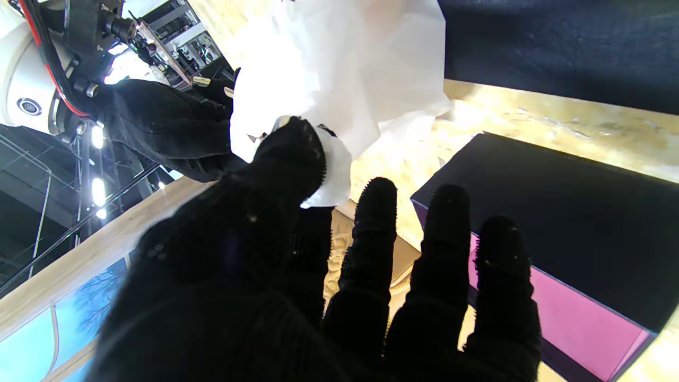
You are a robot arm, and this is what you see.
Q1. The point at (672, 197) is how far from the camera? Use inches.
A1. About 5.2 in

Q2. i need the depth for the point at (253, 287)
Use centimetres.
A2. About 5.6 cm

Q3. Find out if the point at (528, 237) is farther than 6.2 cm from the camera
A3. Yep

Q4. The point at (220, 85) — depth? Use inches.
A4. About 9.5 in

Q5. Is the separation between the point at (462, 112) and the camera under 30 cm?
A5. Yep

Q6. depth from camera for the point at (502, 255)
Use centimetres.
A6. About 11.3 cm

